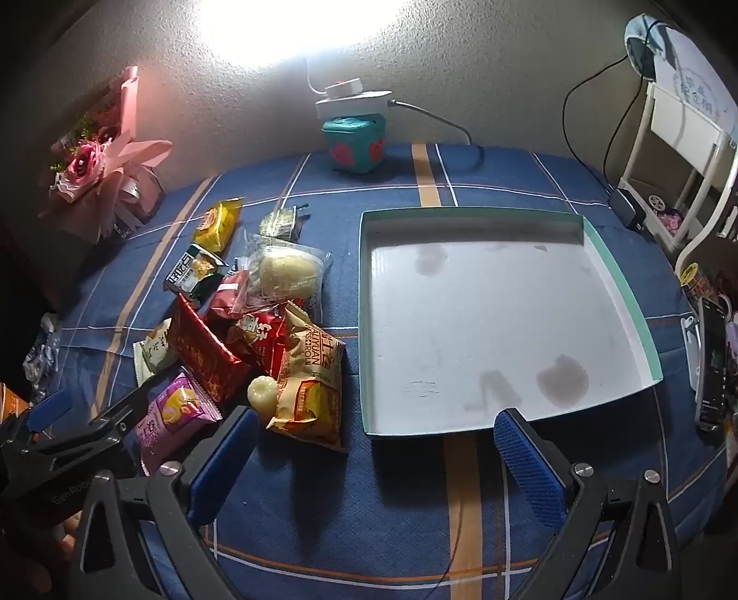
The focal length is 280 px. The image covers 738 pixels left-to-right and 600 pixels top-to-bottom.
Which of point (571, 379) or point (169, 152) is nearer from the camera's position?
point (571, 379)

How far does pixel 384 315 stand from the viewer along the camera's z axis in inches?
10.34

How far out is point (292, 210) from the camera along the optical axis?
0.334 meters

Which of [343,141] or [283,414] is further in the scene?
[343,141]

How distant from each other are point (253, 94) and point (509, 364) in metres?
0.573

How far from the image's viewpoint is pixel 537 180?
0.374 metres

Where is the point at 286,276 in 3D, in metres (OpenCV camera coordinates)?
(-0.075, -0.041, 0.233)

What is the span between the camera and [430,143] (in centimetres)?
45.1

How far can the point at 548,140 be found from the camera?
0.401 meters

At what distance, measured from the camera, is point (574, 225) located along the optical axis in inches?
11.47

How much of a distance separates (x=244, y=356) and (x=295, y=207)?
0.210 metres

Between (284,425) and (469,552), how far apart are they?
0.166 metres

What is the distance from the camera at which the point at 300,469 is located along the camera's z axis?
0.651 feet

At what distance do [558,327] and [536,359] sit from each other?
0.048 metres

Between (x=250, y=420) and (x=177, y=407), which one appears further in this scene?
(x=177, y=407)

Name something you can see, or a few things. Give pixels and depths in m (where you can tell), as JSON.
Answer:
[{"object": "empty white tray", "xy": [484, 323], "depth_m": 0.249}, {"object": "orange Swiss-roll pack", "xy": [309, 379], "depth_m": 0.190}, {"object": "pale round sweet", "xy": [263, 393], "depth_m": 0.200}, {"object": "phone", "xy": [712, 365]}]

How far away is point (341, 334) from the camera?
0.259m

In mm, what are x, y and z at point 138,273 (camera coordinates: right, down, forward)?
(-400, -87, 353)
